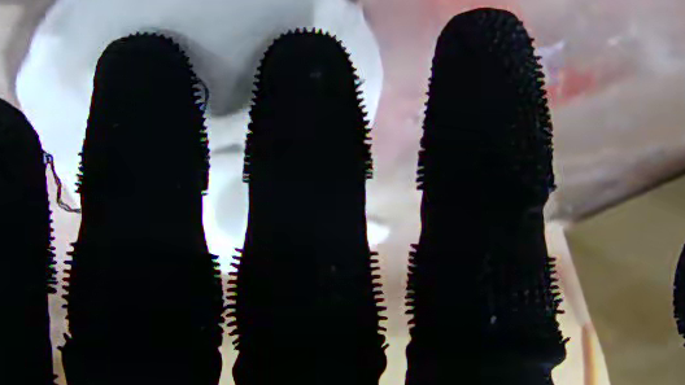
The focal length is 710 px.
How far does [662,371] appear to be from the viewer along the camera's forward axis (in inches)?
10.24

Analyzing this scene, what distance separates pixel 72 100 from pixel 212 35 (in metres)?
0.033

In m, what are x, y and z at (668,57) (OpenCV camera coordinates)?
(0.076, -0.032, 0.169)

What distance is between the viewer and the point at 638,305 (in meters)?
0.267

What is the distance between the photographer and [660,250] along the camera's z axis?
257mm

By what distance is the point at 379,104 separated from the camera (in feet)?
0.571

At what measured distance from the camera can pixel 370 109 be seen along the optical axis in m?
0.174

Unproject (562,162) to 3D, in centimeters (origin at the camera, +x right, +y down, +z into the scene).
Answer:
(6.9, -1.0, 22.7)

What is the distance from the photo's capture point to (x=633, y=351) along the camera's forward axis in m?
0.270

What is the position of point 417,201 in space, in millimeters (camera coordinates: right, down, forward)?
(25, 3, 246)

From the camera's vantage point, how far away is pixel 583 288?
289mm

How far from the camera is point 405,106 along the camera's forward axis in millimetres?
178

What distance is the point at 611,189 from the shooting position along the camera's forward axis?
258 mm
